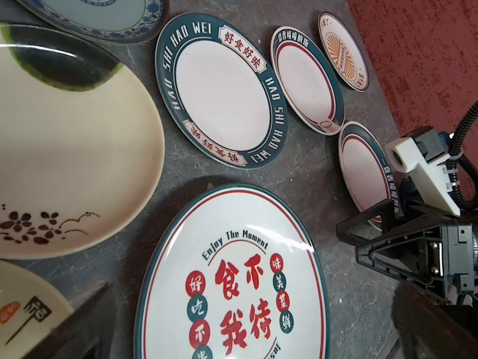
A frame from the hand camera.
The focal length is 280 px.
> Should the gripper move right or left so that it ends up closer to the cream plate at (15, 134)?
left
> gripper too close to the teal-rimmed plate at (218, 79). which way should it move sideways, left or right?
right
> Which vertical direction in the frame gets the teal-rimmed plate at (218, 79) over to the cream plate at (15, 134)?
down
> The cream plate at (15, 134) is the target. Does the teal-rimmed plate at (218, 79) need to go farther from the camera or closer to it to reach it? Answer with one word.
closer
